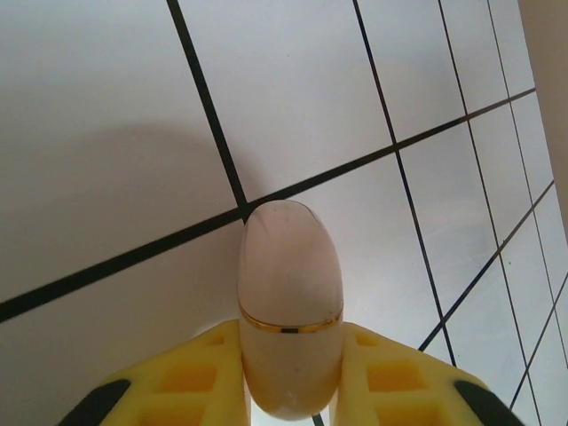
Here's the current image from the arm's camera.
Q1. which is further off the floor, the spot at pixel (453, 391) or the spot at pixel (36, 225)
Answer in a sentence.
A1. It's the spot at pixel (453, 391).

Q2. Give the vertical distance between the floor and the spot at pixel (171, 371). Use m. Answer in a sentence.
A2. Its height is 0.030 metres.

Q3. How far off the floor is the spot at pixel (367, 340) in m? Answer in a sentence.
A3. It's 0.047 metres up.

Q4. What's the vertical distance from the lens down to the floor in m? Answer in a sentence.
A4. The camera is at 0.097 metres.

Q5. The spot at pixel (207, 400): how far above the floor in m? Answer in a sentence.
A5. Its height is 0.041 metres.

